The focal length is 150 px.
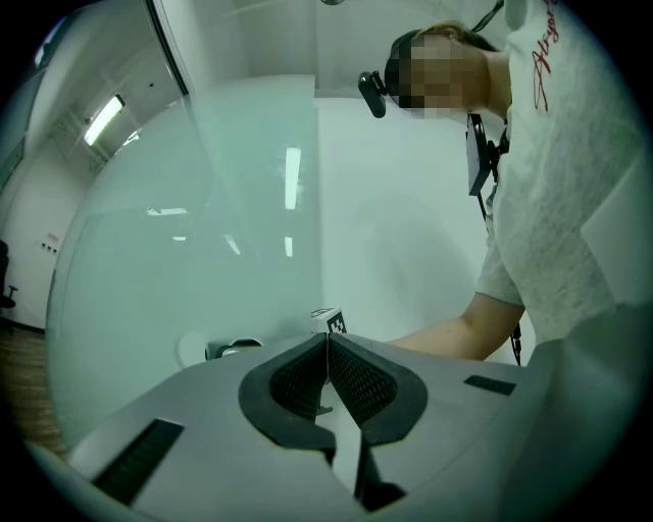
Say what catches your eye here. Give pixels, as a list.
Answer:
- handle fitting [232,349]
- door [203,255]

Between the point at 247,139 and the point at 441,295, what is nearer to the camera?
the point at 441,295

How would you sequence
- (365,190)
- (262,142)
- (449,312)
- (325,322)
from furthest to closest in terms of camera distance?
(262,142)
(365,190)
(449,312)
(325,322)

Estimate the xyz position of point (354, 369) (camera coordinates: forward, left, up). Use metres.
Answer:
(0.075, -0.016, -0.062)

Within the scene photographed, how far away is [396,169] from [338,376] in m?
0.669

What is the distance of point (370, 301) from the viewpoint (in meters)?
0.389

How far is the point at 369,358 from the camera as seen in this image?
0.069 meters

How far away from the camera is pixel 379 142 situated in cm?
58.4

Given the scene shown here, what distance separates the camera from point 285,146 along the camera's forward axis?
616 mm

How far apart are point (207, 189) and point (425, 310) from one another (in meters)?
0.878

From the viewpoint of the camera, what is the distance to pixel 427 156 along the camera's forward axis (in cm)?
51.3

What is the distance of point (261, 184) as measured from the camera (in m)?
0.520

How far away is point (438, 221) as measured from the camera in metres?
0.443

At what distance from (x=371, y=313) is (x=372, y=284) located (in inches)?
2.98

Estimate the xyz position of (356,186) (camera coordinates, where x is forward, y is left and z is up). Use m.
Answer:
(0.506, -0.105, 0.260)

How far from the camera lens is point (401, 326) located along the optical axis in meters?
0.361

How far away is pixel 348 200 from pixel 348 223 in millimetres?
92

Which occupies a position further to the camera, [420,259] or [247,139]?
[247,139]
